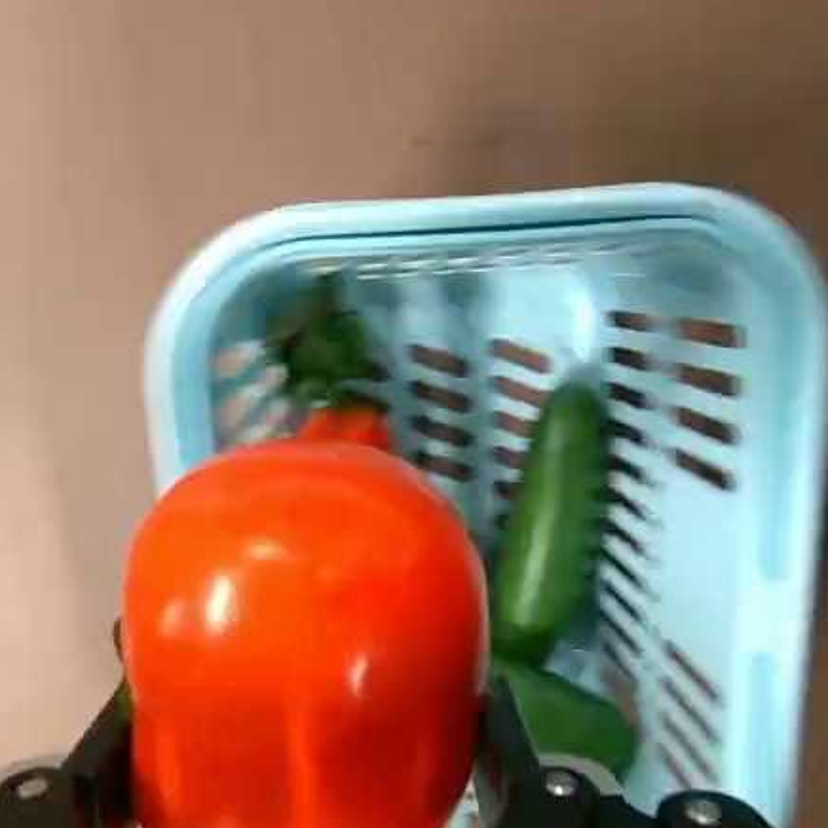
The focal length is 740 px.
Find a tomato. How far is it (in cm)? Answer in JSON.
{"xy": [304, 656], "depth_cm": 10.9}
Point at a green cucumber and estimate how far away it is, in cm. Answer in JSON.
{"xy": [551, 517], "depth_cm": 34.0}
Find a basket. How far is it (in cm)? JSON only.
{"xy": [509, 215], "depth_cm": 20.5}
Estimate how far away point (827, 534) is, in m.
0.389
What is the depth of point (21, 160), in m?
0.343
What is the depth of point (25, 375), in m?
0.367
